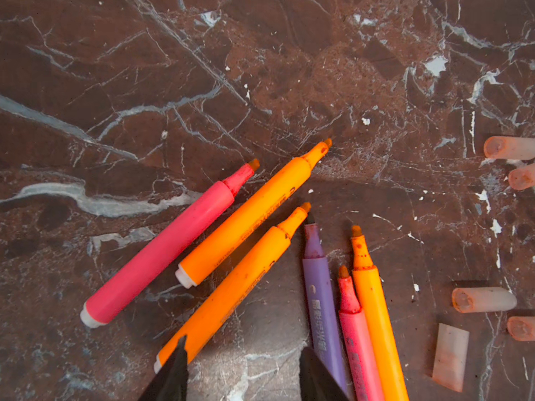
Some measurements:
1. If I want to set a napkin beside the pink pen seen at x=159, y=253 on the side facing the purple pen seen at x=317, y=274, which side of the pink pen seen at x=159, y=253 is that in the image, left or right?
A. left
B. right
B
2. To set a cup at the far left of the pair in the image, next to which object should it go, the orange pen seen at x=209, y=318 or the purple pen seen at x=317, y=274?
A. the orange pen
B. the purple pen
A
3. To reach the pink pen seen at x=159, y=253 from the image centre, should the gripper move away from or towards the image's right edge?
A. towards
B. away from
B
